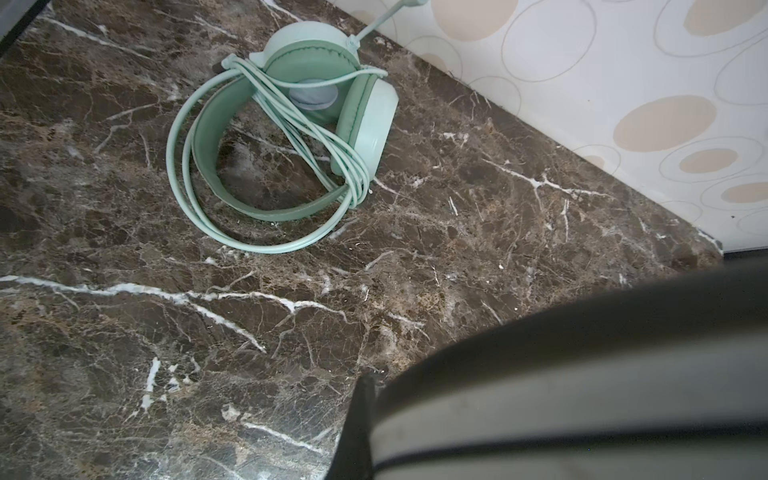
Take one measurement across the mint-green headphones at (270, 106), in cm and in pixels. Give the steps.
Actual span ≈ 17.9 cm
Edges: (200, 86), (385, 139)
Span in pixels = √((385 − 200)² + (139 − 86)²) = 192 px
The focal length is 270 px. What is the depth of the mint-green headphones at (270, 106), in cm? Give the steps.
Depth = focal length × actual span ÷ span in pixels = 270 × 17.9 ÷ 192 = 25.2 cm
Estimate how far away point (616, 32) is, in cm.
31.5
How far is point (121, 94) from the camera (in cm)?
27.0
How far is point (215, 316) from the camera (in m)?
0.260
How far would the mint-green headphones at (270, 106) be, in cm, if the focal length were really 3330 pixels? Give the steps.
Depth = focal length × actual span ÷ span in pixels = 3330 × 17.9 ÷ 192 = 310.5 cm
